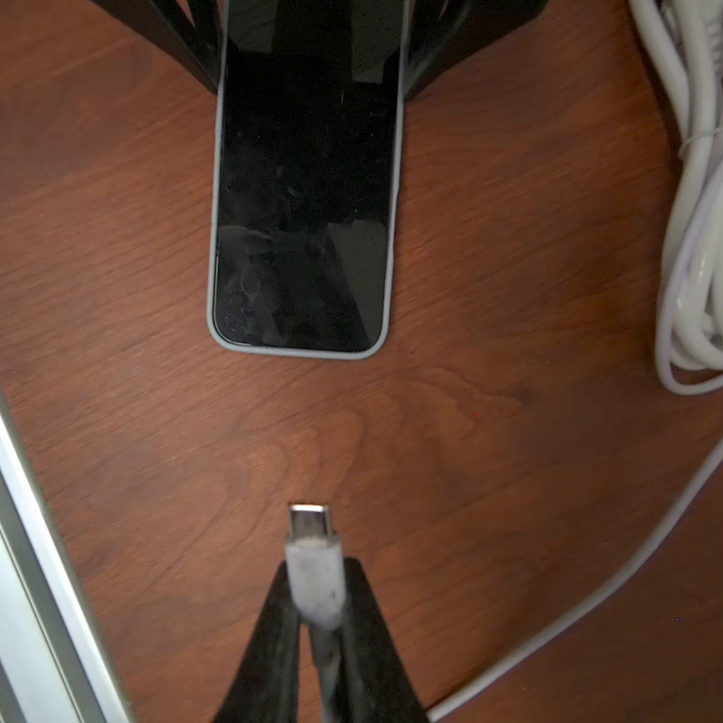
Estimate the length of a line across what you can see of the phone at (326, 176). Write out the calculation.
Actual size ≈ 7.7 cm
Opposite edges: (214, 171), (397, 180)
Size in the image = √((397 − 214)² + (180 − 171)²) = 183 px
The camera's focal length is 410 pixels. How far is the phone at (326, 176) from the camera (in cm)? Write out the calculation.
Distance = focal length × actual size ÷ size in the image = 410 × 7.7 ÷ 183 = 17.3 cm
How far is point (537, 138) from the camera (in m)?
0.181
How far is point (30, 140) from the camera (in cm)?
17.0
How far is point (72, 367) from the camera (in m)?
0.170
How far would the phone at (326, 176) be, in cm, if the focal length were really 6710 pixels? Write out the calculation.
Distance = focal length × actual size ÷ size in the image = 6710 × 7.7 ÷ 183 = 282.3 cm
